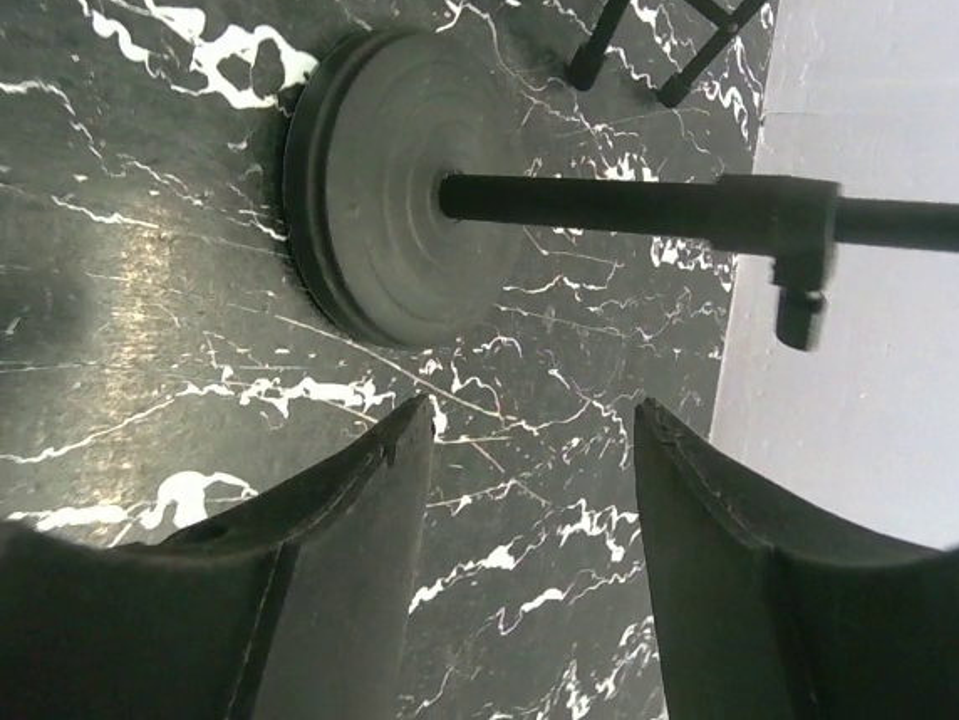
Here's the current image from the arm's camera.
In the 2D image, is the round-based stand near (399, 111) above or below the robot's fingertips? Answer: In the 2D image, the round-based stand near (399, 111) is above the robot's fingertips.
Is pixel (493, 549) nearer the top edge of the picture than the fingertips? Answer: No.
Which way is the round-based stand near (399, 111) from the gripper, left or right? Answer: My answer: left.
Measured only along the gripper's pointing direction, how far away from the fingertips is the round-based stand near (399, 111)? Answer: Approx. 4 inches.
